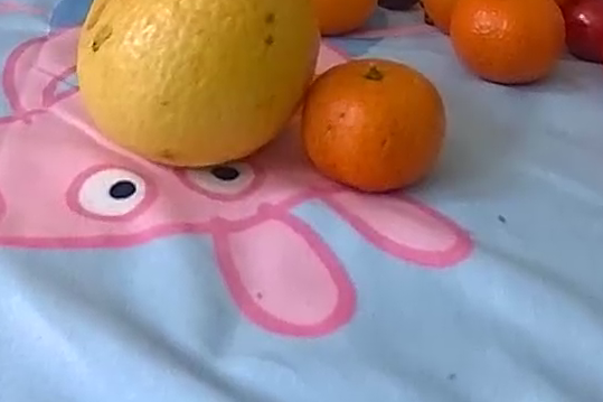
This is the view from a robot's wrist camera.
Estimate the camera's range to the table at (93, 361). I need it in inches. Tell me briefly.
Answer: I'd estimate 6.5 inches.
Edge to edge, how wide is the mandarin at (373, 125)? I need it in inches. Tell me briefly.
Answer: It's about 1.4 inches across.
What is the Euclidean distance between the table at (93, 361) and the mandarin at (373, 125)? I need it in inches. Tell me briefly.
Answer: Close to 3.4 inches.
